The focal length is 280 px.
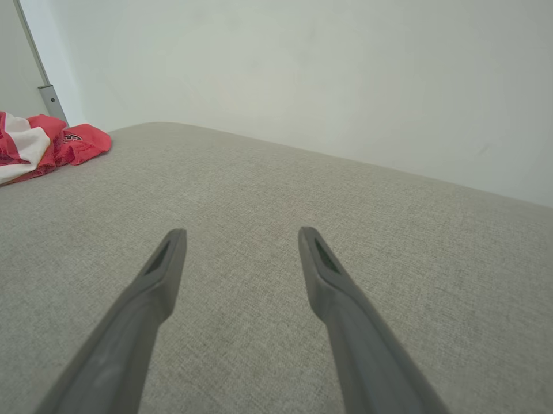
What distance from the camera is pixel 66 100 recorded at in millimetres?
884

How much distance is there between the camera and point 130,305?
0.070 m

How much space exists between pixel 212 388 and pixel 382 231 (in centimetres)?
15.3

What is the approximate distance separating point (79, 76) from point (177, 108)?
1.454ft

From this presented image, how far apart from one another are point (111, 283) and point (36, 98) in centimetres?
97.4

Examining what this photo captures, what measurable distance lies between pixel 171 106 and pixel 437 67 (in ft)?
1.825

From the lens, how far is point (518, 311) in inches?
5.88

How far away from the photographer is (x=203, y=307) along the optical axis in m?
0.153

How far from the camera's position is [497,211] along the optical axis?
0.239 meters

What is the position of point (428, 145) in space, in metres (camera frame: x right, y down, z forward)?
(0.221, -0.090, 0.435)

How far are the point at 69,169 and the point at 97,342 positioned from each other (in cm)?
34.8

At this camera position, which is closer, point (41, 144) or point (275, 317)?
point (275, 317)

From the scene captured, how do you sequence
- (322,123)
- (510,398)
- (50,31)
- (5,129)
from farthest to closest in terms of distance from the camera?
(50,31)
(322,123)
(5,129)
(510,398)

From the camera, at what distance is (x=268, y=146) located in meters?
0.388

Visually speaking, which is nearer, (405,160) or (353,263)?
(353,263)

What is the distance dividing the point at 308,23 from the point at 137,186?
1.208 ft

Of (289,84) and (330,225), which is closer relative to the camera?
(330,225)

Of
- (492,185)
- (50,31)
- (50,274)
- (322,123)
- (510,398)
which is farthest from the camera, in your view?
(50,31)

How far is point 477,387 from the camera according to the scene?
0.117 m

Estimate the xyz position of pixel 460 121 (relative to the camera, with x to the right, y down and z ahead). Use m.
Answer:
(0.247, -0.114, 0.402)

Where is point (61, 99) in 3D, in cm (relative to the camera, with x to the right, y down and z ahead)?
(-69.5, -35.2, 87.1)

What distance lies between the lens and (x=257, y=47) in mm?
514

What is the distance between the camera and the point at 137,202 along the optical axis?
24.9 cm
